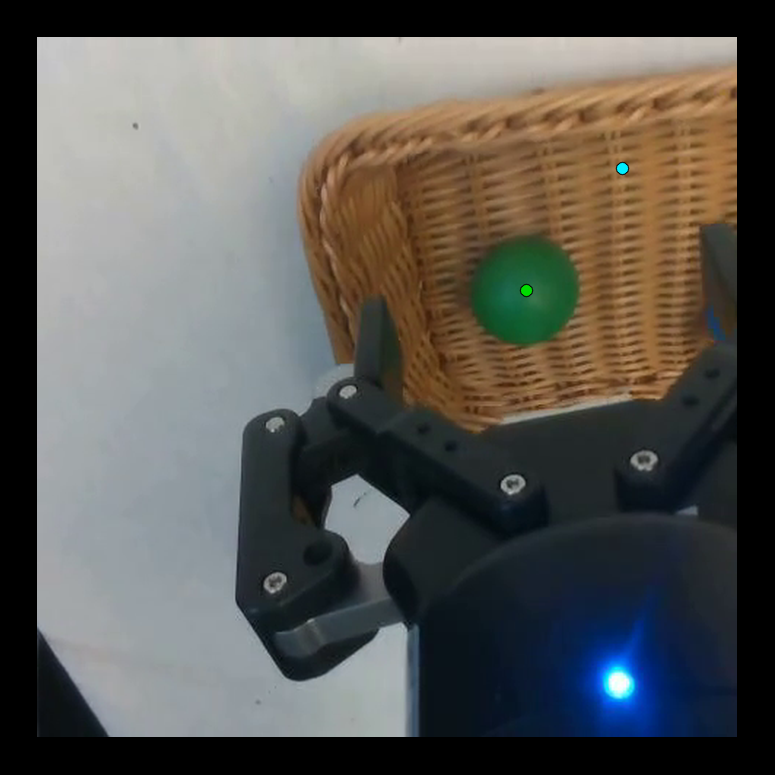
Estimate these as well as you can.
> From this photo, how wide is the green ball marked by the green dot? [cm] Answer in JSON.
{"result_cm": 4.4}
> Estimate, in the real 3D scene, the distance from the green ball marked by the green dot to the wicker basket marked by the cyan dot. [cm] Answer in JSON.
{"result_cm": 6.1}
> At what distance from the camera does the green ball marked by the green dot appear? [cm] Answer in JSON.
{"result_cm": 34.7}
